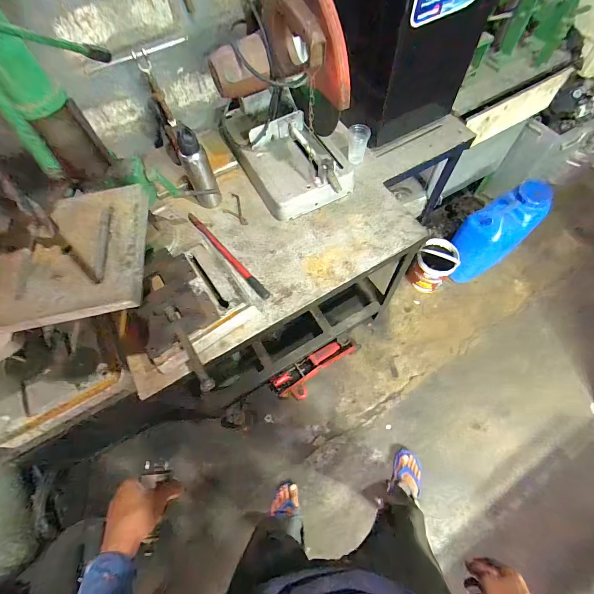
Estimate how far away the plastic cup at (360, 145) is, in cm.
95.9
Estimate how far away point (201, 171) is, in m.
0.82
